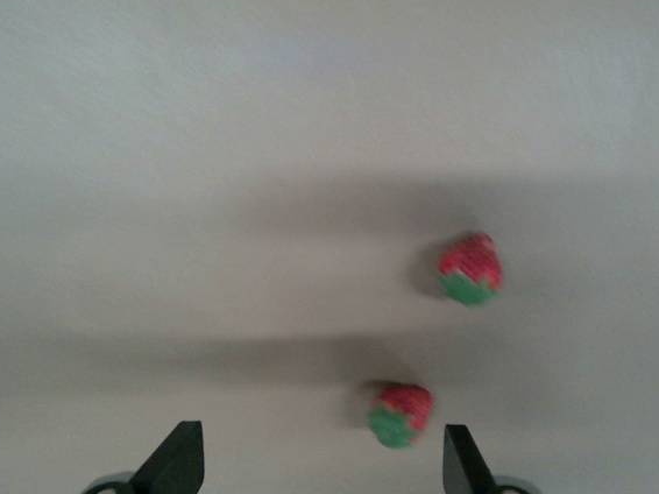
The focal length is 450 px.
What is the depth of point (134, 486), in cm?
11.4
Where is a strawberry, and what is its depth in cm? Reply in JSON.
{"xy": [468, 265], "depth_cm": 21.6}
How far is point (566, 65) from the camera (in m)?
0.215
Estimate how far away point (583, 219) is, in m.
0.239
